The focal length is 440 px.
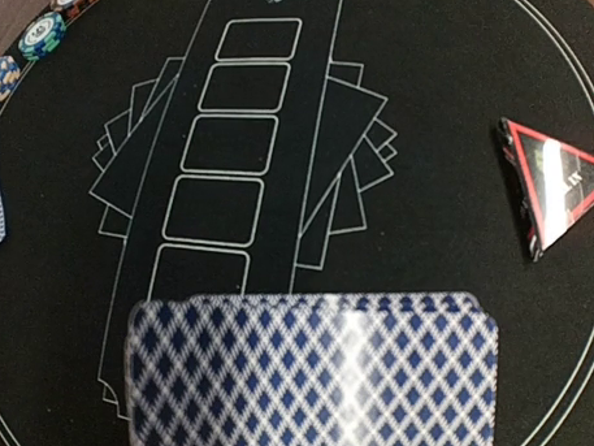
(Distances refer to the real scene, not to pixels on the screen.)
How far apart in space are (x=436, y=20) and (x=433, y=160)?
0.311 ft

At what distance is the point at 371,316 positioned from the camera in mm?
64

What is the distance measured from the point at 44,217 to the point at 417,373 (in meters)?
0.227

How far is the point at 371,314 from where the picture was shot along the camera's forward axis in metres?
0.065

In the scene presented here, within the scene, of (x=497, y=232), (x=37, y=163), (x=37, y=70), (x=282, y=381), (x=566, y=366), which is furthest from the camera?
(x=37, y=70)

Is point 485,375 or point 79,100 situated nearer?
point 485,375

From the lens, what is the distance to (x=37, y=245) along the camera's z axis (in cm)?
21.5

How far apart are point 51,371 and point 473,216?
0.215 meters

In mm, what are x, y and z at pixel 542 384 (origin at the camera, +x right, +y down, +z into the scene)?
(99, 65, 149)

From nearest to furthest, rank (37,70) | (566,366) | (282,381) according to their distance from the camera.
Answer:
(282,381) → (566,366) → (37,70)

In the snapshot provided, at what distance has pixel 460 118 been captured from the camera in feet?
0.650

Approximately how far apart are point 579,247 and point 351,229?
0.340 feet

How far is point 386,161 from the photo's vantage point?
19.6 centimetres

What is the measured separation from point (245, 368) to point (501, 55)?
220mm

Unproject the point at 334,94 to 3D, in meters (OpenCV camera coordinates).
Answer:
(0.018, -0.065, 0.214)

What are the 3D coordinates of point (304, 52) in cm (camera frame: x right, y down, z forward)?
(0.3, -9.3, 22.8)

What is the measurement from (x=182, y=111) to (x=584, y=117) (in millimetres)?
212

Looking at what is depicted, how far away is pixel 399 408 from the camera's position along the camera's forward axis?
2.44 inches

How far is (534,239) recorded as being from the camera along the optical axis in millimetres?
166

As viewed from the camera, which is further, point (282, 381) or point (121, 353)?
point (121, 353)

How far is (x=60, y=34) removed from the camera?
0.900 feet

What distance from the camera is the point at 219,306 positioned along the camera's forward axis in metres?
0.063

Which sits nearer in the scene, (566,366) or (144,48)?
(566,366)
